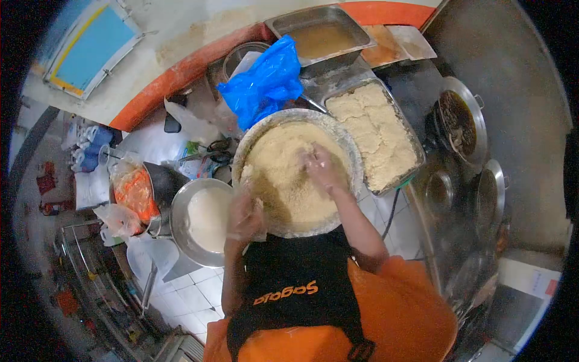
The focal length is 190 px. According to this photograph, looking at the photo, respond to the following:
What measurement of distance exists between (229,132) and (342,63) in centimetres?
53.7

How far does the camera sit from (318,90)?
62.3cm

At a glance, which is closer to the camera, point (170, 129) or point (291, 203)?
point (291, 203)

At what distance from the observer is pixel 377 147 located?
0.536 m

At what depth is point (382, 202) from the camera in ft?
4.902

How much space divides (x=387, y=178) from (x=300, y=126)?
31.9cm

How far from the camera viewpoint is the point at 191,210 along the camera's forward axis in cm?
54.6

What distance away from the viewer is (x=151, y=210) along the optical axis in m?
0.412

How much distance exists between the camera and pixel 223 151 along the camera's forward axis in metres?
0.550

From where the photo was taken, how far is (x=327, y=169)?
41.9 cm

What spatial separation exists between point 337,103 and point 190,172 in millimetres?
541

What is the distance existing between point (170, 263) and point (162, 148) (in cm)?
44.5

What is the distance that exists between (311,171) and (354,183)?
14.0 centimetres

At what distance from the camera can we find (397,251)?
1.496 meters

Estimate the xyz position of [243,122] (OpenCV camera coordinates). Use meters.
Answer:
(-0.142, -0.149, 0.490)

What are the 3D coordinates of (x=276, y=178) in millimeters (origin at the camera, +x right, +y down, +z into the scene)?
(-45, 6, 477)

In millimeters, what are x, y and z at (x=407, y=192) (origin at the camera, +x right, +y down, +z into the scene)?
(619, 85, 876)

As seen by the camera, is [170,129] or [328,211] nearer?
[328,211]

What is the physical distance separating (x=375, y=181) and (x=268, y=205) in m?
0.339

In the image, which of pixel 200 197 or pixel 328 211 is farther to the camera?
pixel 200 197

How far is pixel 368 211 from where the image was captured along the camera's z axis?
1.533m
